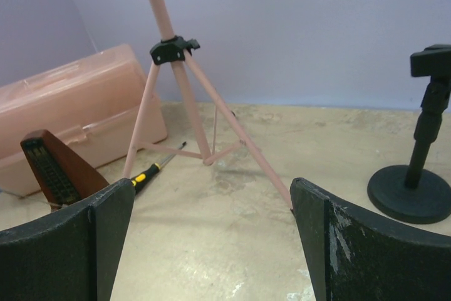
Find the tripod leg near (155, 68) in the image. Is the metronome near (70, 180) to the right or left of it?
Left.
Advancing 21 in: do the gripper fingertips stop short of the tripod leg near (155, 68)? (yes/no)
No.
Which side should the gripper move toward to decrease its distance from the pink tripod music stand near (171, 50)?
Left.
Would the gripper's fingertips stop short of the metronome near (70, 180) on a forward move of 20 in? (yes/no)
No.
